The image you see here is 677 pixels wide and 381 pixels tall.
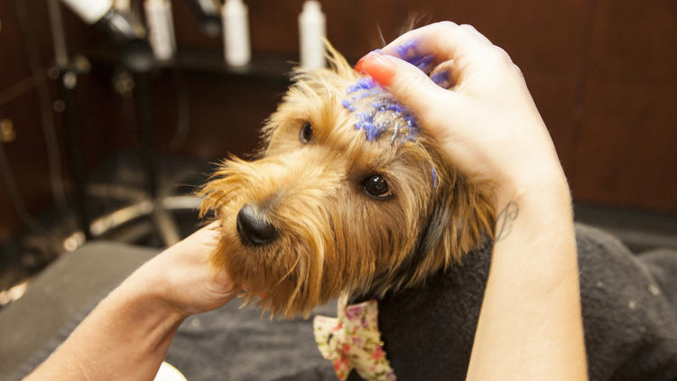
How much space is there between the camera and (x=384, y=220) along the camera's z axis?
3.55 ft

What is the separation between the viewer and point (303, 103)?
3.73 feet

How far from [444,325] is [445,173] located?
0.29 m

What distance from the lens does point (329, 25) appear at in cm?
290

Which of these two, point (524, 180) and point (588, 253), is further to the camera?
point (588, 253)

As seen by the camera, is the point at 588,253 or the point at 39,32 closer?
the point at 588,253

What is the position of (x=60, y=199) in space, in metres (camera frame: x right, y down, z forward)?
(-1.48, 0.05, 3.00)

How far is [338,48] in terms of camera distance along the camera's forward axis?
292 centimetres

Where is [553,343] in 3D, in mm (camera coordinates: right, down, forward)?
(262, 186, 689)

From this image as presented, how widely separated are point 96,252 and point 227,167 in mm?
810

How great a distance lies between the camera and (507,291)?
0.71 m

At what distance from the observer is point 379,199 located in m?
1.08

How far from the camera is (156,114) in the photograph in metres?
3.46

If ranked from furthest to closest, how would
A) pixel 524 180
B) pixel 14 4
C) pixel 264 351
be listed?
pixel 14 4 > pixel 264 351 > pixel 524 180

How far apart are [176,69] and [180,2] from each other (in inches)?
14.4

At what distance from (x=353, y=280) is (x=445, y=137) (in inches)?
19.2

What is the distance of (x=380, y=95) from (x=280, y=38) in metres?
2.15

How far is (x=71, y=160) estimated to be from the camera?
250 cm

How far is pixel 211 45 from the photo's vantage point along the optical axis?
313 centimetres

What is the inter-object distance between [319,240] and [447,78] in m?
0.36

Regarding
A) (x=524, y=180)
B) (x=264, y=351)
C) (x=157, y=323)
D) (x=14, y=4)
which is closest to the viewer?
(x=524, y=180)

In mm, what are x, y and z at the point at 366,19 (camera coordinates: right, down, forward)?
(142, -853, 2822)
